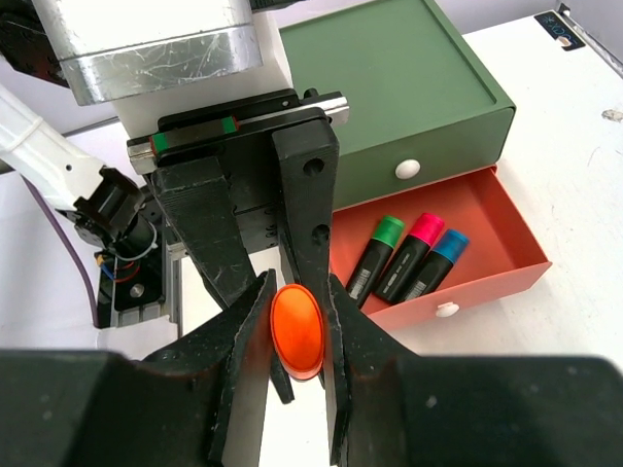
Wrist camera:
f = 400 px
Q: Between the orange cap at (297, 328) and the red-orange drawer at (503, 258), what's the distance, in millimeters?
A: That's roughly 338 mm.
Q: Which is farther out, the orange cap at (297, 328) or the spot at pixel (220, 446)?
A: Farther: the orange cap at (297, 328)
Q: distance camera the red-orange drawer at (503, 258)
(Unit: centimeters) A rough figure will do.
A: The depth is 39 cm.
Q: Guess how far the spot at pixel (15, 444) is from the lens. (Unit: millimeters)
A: Maybe 30 mm.
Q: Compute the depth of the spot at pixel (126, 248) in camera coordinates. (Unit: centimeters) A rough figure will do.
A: 54 cm, roughly.
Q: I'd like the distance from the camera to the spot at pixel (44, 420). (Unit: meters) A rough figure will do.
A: That's 0.03 m.
